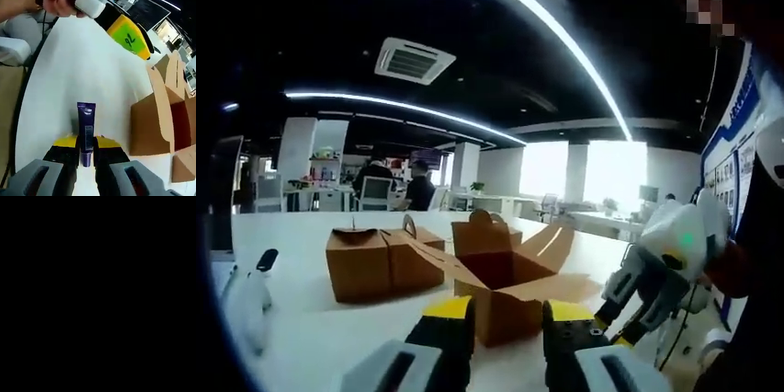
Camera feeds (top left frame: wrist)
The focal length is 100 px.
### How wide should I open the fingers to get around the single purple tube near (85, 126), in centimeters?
1.6 cm.

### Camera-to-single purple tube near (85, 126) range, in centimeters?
10.6 cm.

